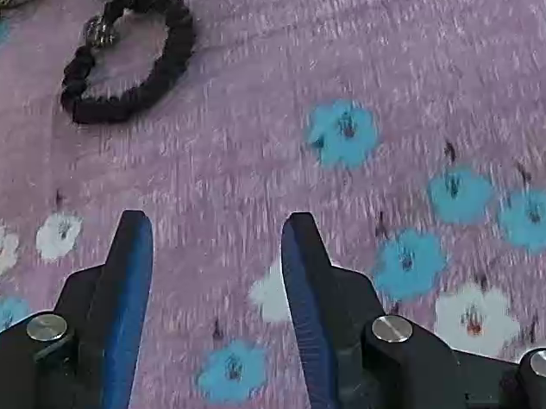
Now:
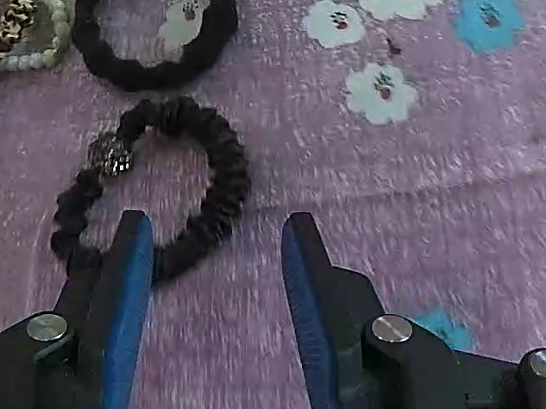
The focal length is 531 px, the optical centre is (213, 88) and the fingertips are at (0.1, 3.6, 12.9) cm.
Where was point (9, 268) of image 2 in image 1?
[32, 135]
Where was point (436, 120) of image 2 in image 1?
out of view
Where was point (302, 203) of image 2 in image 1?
[234, 41]
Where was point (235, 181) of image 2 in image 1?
[185, 31]
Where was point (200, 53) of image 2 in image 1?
out of view
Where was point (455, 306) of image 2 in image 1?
[354, 96]
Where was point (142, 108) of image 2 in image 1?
out of view
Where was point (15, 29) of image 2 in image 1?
out of view
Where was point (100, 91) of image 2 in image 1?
out of view
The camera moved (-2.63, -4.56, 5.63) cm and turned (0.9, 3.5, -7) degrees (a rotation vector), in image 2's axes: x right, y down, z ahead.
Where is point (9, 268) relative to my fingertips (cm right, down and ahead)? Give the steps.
In image 1: (32, 135)
Lens distortion: too large to triangulate
Depth by eye ≈ 15.4 cm
Right of the camera ≈ -6.6 cm
Down from the camera ≈ 5.8 cm
From the fingertips = (right, down, depth) - fingertips = (-6.6, 5.8, 15.4) - (0.1, 3.6, 12.9) = (-6.7, 2.2, 2.5) cm
Between the fingers? no
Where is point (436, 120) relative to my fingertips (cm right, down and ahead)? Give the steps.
In image 1: out of view, so can't triangulate
Depth by eye ≈ 13.9 cm
Right of the camera ≈ 6.2 cm
Down from the camera ≈ 0.9 cm
From the fingertips = (right, down, depth) - fingertips = (6.2, 0.9, 13.9) - (0.1, 3.6, 12.9) = (6.1, -2.7, 1.0) cm
Between the fingers? no
